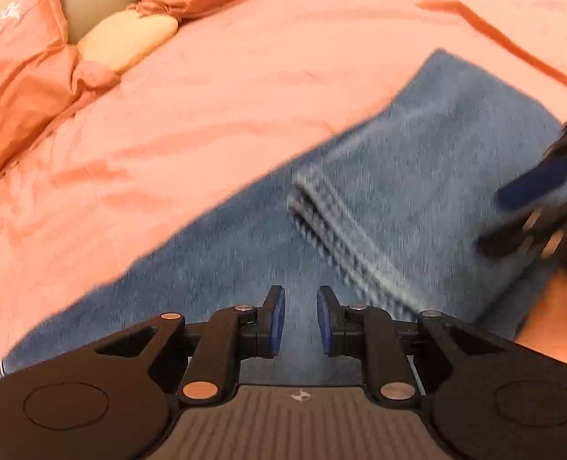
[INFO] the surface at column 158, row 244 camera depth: 0.288 m
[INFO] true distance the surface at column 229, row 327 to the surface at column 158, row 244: 0.222 m
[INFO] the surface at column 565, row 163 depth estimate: 0.130 m
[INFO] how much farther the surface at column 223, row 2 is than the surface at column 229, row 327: 0.482 m
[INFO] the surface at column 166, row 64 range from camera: 0.479 m
